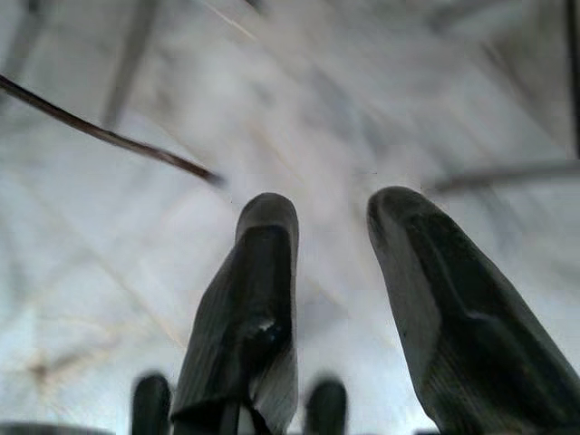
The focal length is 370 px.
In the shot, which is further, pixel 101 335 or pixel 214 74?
pixel 214 74

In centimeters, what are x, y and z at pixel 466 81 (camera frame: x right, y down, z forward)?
(39.4, -29.9, 80.6)

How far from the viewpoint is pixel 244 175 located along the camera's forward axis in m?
0.736

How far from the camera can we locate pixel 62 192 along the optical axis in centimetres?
79.3

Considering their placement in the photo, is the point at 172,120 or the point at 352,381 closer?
the point at 352,381

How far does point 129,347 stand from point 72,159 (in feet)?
1.472

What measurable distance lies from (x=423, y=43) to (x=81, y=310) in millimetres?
912

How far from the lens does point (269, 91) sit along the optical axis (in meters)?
0.801

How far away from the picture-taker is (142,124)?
0.810 m

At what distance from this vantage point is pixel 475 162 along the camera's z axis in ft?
2.465

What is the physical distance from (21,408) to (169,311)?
11.98 inches

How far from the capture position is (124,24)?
89.5 cm

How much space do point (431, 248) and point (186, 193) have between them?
0.712m

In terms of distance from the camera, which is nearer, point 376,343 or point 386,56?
point 376,343

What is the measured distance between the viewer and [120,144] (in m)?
0.628

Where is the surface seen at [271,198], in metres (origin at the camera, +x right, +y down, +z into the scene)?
(-0.005, -0.004, 0.091)

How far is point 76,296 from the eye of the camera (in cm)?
69.1

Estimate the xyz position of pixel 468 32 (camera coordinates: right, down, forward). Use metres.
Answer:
(0.409, -0.420, 0.828)

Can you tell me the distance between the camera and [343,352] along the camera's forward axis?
1.967ft

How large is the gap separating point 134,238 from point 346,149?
460mm

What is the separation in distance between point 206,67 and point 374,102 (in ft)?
1.285
